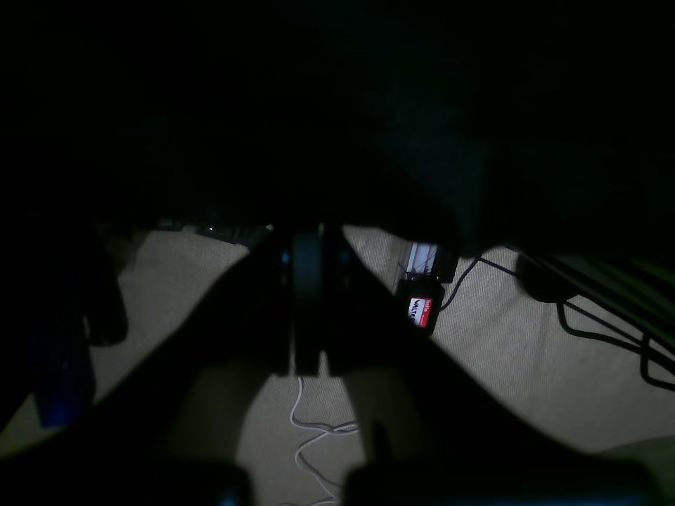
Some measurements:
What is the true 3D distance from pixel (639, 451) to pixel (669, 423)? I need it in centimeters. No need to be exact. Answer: ~13 centimeters
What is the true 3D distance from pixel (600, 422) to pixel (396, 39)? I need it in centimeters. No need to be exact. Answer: ~152 centimeters
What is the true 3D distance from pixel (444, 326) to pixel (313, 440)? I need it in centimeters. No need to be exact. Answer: ~56 centimeters
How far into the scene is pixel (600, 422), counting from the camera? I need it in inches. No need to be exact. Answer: ~49 inches
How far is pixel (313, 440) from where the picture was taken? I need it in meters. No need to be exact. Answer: ~1.20 meters
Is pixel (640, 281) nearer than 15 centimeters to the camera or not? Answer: No
